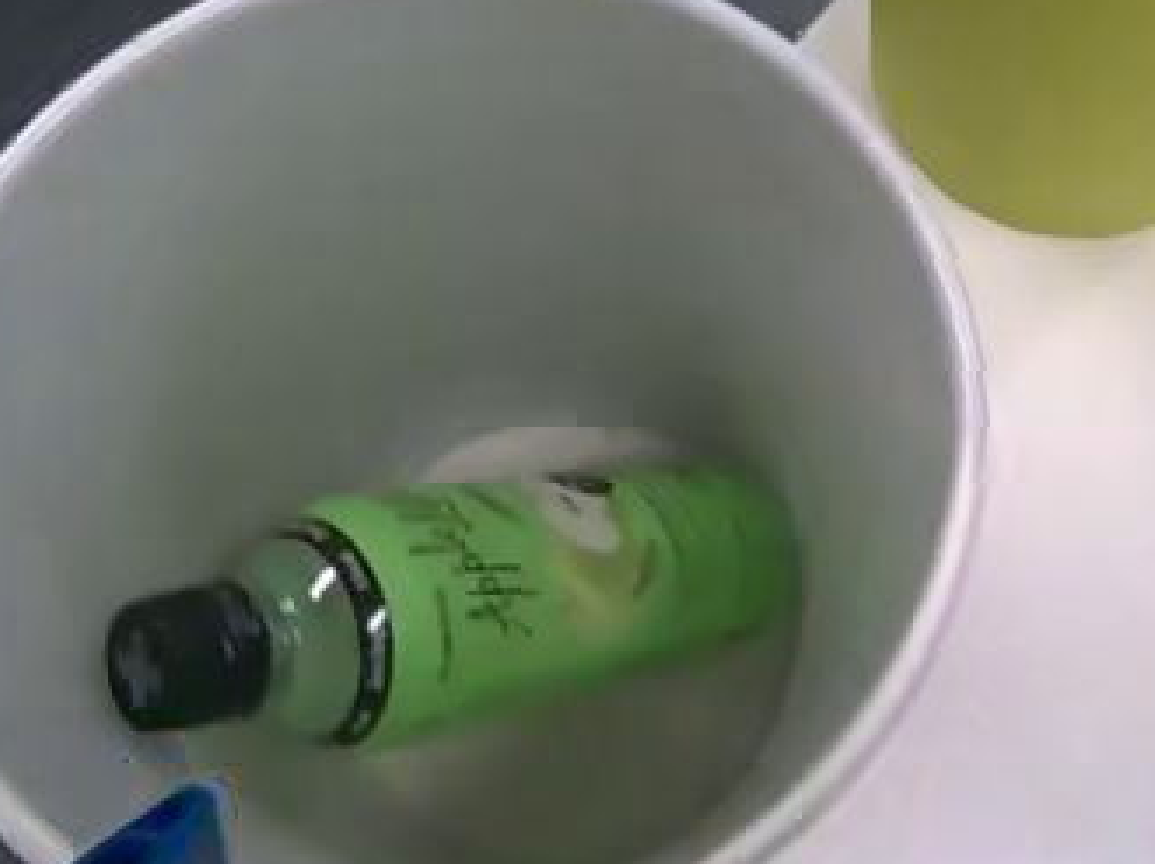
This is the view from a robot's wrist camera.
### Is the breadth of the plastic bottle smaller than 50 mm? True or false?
false

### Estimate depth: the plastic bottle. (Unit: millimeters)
approximately 371 mm

